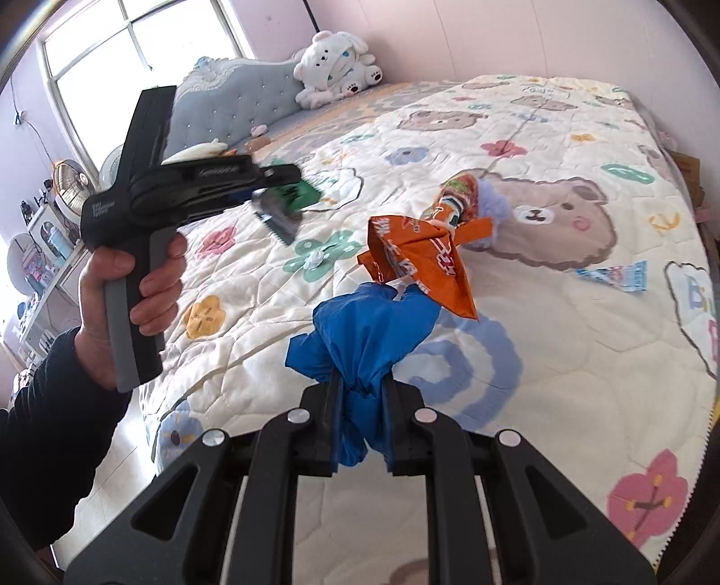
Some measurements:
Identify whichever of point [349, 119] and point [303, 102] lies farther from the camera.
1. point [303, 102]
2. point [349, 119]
1
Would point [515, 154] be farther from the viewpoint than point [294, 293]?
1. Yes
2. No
1
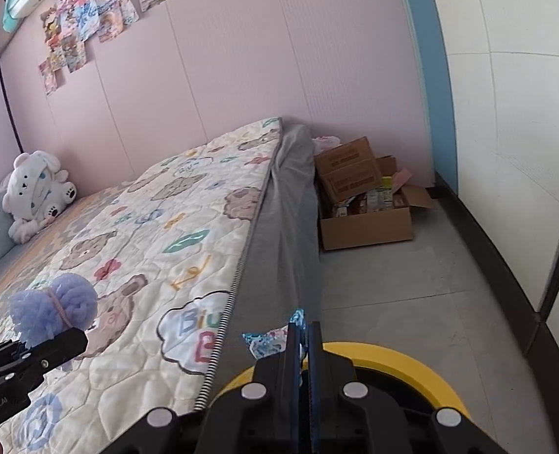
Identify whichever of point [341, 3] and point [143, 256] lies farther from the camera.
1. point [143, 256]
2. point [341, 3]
2
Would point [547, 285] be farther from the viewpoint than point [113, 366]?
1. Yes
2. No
1
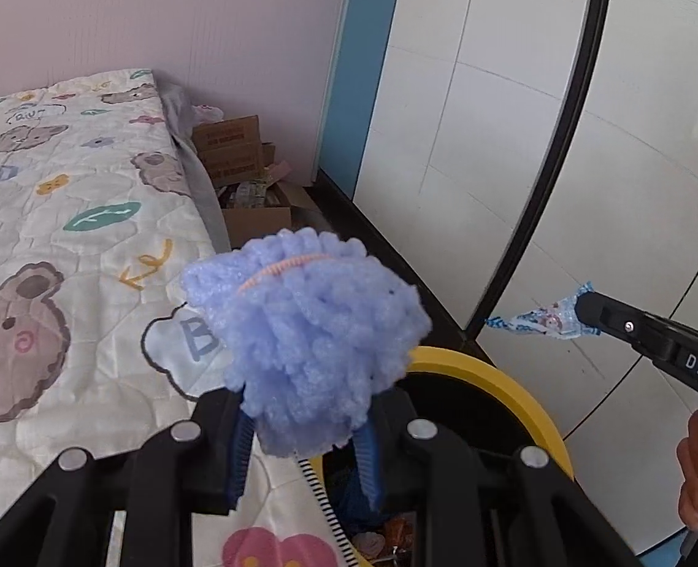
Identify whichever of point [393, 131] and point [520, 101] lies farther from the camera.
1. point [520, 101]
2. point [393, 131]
2
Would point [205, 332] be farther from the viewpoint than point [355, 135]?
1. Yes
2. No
2
